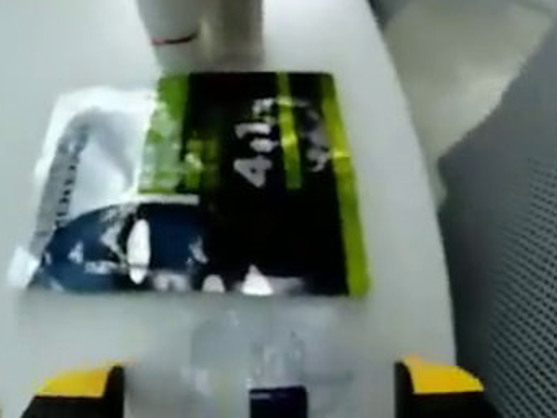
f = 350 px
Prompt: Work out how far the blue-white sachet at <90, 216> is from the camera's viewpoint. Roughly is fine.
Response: I'd say 138mm.

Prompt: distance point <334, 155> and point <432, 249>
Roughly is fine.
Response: 61mm

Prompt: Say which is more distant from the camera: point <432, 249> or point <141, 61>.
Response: I'd go with point <141, 61>.

